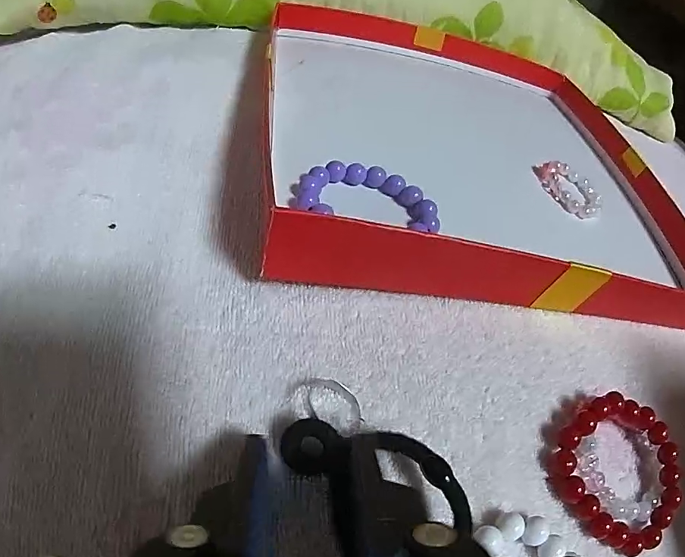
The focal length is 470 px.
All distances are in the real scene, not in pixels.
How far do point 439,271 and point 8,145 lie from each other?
0.215 metres

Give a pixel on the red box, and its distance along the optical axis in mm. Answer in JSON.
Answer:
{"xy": [411, 255], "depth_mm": 158}

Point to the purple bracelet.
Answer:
(365, 192)

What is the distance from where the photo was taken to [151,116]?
8.79 inches

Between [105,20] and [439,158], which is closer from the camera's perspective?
[439,158]

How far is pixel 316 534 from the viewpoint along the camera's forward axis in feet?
0.369

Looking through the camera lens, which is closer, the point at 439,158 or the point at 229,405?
the point at 229,405

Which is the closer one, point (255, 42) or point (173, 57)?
point (173, 57)

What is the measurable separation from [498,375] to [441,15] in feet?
1.084

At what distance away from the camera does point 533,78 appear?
1.223 ft

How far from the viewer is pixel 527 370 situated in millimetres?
166

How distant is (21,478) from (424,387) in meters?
0.130

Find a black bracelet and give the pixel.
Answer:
(426, 468)

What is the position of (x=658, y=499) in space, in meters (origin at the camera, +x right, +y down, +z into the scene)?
(0.126, 0.080, 0.135)

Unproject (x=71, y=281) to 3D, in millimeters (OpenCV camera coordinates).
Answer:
(-95, -1, 145)

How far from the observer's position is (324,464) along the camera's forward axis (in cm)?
12.4

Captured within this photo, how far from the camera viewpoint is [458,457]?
13.7cm

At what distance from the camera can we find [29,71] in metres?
0.241

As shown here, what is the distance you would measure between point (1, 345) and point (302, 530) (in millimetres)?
113

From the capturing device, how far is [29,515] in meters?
0.092
